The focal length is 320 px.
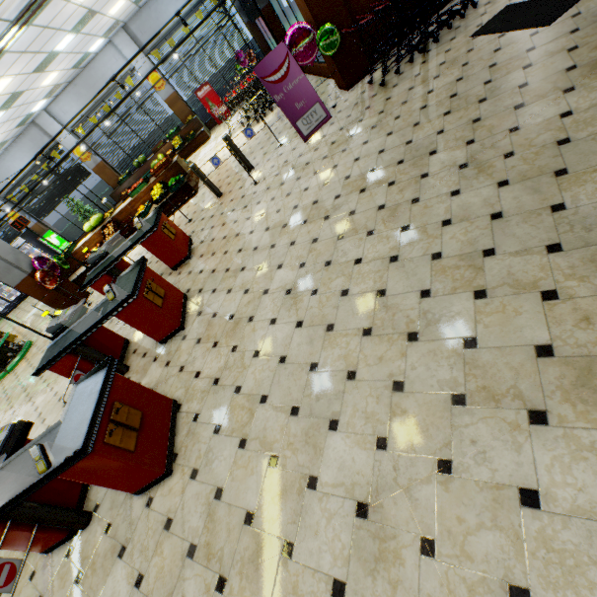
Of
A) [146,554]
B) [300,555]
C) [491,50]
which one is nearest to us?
[300,555]

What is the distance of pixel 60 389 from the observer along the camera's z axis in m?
6.69

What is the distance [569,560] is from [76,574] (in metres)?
4.29

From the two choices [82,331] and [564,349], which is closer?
[564,349]

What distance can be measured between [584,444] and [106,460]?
356cm

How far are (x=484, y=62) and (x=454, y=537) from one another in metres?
5.90

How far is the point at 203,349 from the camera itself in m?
4.41

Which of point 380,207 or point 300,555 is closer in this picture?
point 300,555

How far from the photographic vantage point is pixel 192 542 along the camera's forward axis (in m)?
2.74

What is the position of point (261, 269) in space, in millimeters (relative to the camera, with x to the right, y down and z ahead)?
(-565, -439, 4793)

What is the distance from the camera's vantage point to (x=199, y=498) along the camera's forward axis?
297 cm

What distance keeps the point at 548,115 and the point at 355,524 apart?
4212 mm

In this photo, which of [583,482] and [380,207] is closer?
[583,482]

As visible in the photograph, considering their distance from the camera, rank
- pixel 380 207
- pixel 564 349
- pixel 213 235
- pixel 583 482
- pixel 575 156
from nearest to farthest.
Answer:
pixel 583 482 → pixel 564 349 → pixel 575 156 → pixel 380 207 → pixel 213 235

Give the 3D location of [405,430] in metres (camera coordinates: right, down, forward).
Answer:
(0.76, 0.94, 2.26)

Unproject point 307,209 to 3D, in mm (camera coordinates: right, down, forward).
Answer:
(147, -1439, 5070)

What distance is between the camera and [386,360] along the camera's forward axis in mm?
2667

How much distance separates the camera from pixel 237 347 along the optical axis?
157 inches

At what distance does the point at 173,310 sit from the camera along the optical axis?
16.6ft

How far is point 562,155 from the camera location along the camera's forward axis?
2828mm

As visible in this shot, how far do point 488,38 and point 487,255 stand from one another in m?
4.61

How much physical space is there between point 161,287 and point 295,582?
14.1 ft

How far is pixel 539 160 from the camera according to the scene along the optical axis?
2.95m
